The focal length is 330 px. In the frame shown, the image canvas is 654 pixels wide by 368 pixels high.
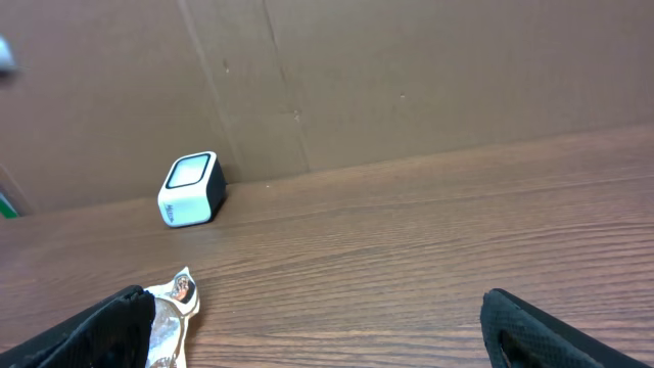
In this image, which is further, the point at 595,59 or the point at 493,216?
the point at 595,59

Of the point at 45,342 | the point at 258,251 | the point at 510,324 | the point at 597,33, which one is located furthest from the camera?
the point at 597,33

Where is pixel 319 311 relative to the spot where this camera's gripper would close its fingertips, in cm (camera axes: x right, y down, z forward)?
(-0.4, 9.4, 23.7)

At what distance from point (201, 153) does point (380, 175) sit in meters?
0.332

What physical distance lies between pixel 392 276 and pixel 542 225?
0.588ft

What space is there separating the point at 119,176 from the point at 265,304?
0.583 metres

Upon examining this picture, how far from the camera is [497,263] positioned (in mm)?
334

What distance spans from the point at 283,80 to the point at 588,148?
49.5 centimetres

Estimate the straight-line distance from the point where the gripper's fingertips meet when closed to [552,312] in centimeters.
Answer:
26.9

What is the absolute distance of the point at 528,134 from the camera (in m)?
0.562

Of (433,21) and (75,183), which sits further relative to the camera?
(75,183)

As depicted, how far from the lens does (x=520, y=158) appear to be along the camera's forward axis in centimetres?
51.3

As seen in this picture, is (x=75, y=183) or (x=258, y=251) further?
(x=75, y=183)

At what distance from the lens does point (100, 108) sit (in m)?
0.682

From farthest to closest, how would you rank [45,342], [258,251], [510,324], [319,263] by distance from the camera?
1. [258,251]
2. [319,263]
3. [510,324]
4. [45,342]

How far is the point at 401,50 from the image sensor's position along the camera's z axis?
53.5cm

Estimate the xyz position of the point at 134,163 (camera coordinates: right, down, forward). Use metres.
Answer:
(-0.419, -0.043, 0.727)

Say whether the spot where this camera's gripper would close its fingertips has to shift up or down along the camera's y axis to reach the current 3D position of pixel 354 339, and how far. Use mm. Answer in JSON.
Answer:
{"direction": "down", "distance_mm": 105}

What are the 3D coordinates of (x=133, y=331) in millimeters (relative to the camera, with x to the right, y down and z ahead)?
(-47, 37, 81)

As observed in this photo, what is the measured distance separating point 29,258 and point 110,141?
10.46 inches

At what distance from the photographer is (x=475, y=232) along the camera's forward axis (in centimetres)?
38.3

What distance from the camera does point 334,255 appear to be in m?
0.406

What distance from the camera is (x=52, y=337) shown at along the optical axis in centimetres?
6.4

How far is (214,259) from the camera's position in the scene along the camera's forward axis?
18.11 inches

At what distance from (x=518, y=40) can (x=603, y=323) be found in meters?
0.418

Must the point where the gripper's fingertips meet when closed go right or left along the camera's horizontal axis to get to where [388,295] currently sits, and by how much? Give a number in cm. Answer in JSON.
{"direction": "right", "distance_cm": 6.5}

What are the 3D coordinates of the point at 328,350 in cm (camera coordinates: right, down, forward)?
(0.4, 14.7, 29.0)
